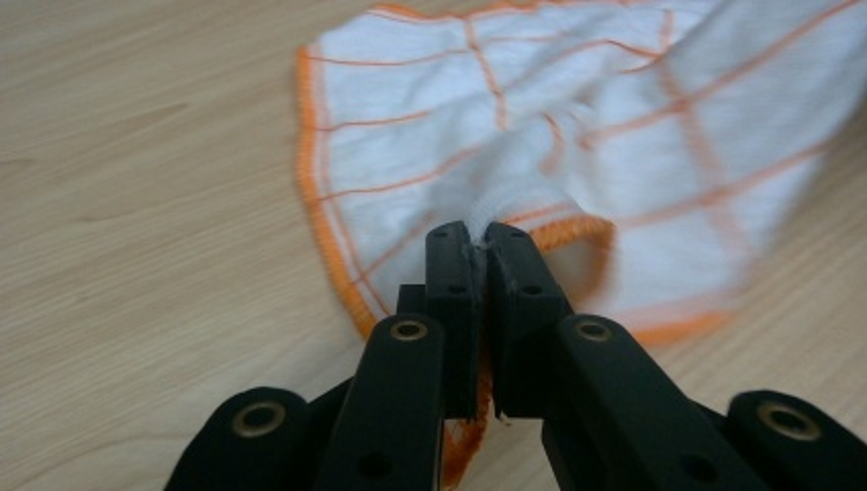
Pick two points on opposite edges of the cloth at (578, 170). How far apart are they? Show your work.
Actual size: about 21.5 cm
Opposite edges: (297, 170), (814, 170)
Size in the image = 814 - 297 = 517 px
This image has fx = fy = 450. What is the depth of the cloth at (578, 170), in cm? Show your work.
Distance from the camera = focal length * actual size / size in the image = 450 * 21.5 / 517 = 18.7 cm
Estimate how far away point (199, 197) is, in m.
0.192
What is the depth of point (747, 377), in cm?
14.2
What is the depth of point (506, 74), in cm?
22.5
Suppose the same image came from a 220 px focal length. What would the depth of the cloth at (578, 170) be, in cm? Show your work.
Distance from the camera = focal length * actual size / size in the image = 220 * 21.5 / 517 = 9.1 cm
